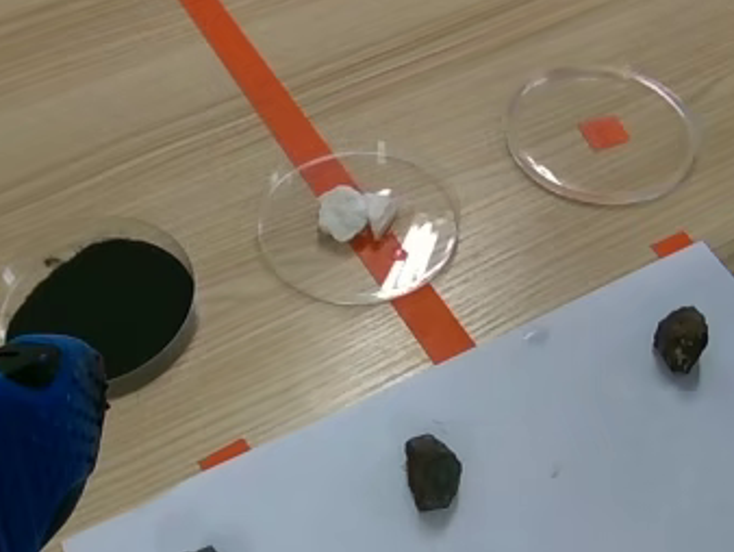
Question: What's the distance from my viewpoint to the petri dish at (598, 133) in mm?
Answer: roughly 415 millimetres

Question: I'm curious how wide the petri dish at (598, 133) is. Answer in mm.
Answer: roughly 94 millimetres

